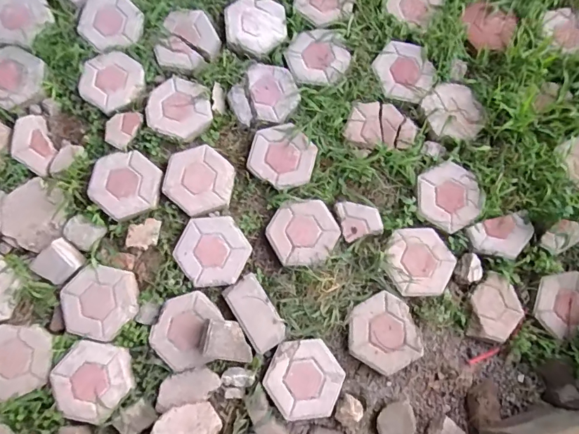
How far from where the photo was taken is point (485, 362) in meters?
1.178

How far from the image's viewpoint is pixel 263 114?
1.306m

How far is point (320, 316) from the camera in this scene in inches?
46.02

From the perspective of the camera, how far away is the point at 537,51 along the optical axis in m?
1.293

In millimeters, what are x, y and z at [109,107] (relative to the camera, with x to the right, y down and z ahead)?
(-574, -348, 1331)

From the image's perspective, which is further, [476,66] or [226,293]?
[476,66]

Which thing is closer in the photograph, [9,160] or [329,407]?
[329,407]

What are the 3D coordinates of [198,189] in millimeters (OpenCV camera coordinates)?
(-270, -82, 1239)

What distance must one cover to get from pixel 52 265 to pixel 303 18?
3.592 feet

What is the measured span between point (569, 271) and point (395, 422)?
2.214 ft

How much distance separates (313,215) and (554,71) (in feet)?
2.980

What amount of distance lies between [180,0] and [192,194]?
0.713 meters

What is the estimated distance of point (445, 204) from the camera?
1.246 m

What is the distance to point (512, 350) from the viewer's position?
1183 mm

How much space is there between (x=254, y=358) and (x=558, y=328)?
2.817 feet

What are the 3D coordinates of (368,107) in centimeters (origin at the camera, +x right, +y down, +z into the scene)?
(25.0, -34.7, 131.9)

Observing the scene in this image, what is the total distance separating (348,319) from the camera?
116.0cm

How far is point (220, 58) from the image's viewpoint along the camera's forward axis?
1.369m

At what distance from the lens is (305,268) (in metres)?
1.197

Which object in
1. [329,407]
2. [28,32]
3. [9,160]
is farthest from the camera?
[28,32]

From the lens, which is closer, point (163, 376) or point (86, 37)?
point (163, 376)

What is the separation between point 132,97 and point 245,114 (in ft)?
1.221

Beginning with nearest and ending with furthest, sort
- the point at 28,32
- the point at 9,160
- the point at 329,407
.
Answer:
the point at 329,407
the point at 9,160
the point at 28,32
